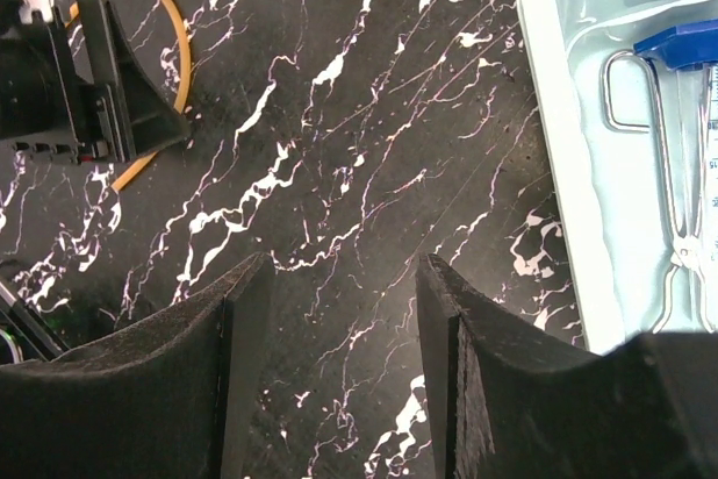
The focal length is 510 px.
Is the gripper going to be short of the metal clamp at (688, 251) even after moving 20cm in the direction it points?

no

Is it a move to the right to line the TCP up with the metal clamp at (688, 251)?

yes

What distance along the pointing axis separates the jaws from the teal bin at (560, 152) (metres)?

~0.046m

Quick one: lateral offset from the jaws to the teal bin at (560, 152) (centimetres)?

right: 7.7cm

